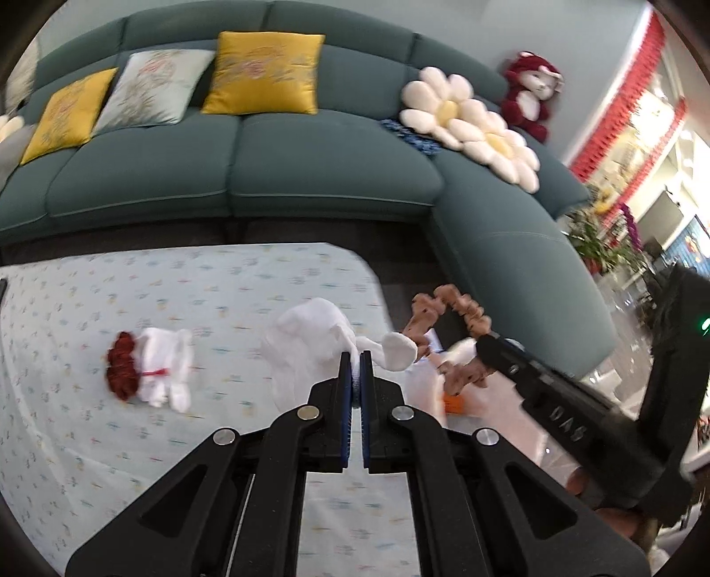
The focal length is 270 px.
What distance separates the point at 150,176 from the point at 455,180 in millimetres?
996

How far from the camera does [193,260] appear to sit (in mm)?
375

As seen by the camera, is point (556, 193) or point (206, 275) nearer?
point (206, 275)

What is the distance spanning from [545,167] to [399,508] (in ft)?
5.278

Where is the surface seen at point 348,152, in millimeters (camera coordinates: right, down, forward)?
(-24, -427, 782)

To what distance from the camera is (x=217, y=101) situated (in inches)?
28.88

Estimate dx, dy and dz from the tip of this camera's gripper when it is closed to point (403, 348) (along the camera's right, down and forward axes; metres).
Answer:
(0.025, -0.004, 0.005)

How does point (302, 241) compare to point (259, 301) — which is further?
point (302, 241)

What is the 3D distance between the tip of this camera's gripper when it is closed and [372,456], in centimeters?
6.6

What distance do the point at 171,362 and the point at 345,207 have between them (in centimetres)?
68.9

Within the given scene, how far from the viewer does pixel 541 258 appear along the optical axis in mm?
737

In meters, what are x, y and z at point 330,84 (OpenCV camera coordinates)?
(-0.106, -0.868, 0.925)

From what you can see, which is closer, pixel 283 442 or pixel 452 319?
pixel 283 442

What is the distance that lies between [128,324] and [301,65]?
102.0cm

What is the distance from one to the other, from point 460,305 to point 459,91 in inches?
55.72

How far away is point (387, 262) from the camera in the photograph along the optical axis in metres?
1.115

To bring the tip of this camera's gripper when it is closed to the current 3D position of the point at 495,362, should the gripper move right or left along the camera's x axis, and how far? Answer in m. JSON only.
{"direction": "right", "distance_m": 0.084}

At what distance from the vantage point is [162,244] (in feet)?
2.682

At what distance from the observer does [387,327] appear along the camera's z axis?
40.7 centimetres

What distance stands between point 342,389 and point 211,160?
776 mm

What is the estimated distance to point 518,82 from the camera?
109.9cm

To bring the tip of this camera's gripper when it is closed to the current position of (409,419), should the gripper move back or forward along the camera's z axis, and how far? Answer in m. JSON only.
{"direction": "back", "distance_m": 0.055}

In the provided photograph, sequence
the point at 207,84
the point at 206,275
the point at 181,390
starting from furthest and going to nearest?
1. the point at 207,84
2. the point at 206,275
3. the point at 181,390

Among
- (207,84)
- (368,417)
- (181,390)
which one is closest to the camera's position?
(368,417)

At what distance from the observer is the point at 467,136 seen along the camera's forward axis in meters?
1.058

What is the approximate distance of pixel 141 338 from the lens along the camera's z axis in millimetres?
264

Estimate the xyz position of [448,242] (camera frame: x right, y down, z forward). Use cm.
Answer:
(29.8, -14.9, 83.4)
